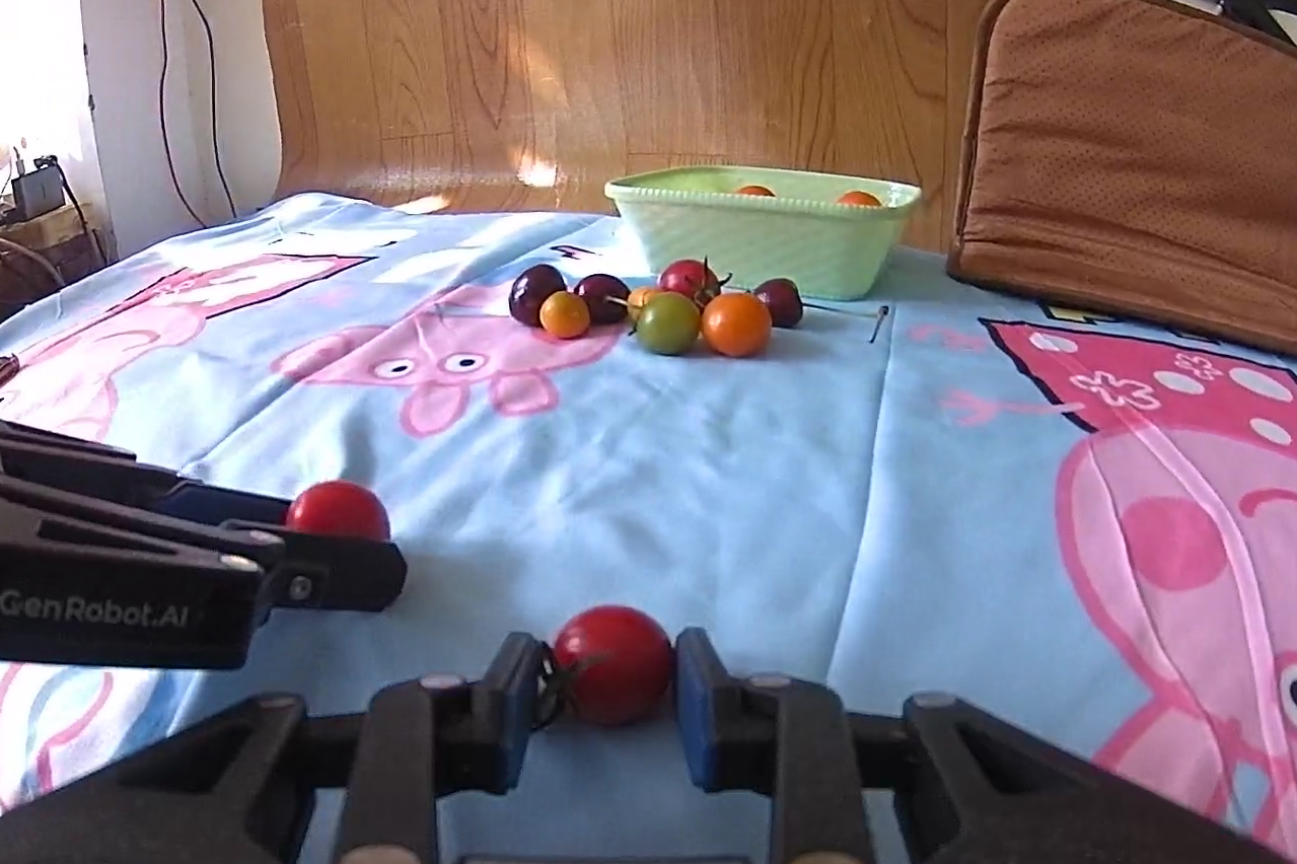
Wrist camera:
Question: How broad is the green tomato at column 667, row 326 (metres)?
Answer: Approx. 0.027 metres

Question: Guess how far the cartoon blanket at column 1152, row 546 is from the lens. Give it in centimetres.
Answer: Approx. 18.6 centimetres

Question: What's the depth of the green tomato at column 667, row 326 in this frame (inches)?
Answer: Approx. 12.3 inches

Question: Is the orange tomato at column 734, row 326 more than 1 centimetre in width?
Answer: Yes

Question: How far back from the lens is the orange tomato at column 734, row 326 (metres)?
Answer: Approx. 0.306 metres

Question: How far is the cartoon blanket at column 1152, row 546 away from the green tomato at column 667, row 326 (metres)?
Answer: Approx. 0.208 metres

